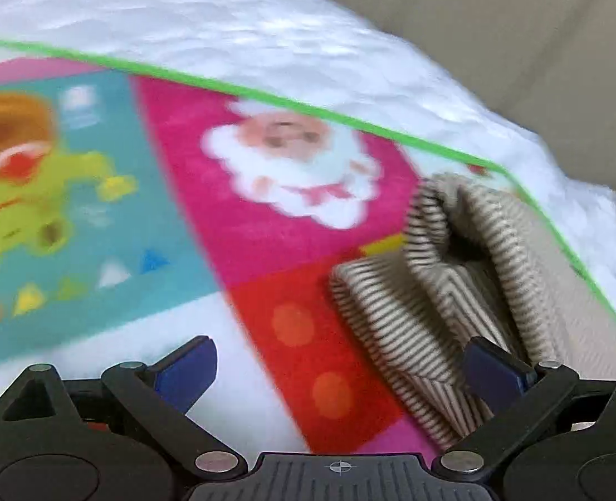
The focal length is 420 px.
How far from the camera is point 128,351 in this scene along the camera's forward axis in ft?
0.561

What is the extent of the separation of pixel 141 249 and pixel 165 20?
270mm

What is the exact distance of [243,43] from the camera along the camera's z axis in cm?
36.7

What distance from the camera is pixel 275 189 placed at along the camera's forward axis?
26.2cm

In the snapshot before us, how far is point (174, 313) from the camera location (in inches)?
7.50

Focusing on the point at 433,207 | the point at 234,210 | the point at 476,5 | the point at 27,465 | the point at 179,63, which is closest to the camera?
the point at 27,465

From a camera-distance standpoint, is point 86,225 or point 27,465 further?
point 86,225

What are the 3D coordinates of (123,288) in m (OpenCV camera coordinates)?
(-0.090, 0.019, 0.188)

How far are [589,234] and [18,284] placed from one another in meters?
0.514

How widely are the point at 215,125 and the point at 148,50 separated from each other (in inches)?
4.49

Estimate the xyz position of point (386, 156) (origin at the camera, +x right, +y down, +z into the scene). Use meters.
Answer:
(0.063, -0.076, 0.328)

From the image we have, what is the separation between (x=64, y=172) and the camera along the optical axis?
0.691 ft

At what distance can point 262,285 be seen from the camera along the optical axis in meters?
0.218

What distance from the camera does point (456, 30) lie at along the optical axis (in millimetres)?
469

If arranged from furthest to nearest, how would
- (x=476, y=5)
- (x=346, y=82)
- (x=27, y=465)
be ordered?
(x=476, y=5)
(x=346, y=82)
(x=27, y=465)

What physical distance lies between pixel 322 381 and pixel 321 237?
0.091 m

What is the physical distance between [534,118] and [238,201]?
0.430 m

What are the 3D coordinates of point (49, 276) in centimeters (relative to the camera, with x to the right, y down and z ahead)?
(-12.8, 1.4, 17.5)

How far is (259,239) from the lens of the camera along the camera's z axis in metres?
0.235

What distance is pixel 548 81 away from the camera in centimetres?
43.2

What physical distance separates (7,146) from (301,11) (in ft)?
1.307

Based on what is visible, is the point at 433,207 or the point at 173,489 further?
the point at 433,207

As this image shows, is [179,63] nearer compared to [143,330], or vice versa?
[143,330]
